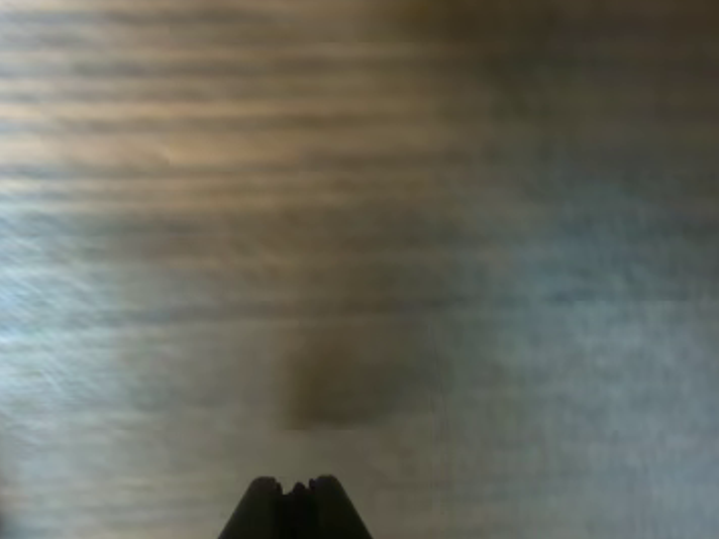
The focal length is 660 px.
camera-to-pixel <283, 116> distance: 79 millimeters.
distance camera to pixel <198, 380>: 97 millimeters.
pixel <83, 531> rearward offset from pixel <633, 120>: 22 millimeters.
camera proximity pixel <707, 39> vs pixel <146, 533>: Pixel <707, 39>.
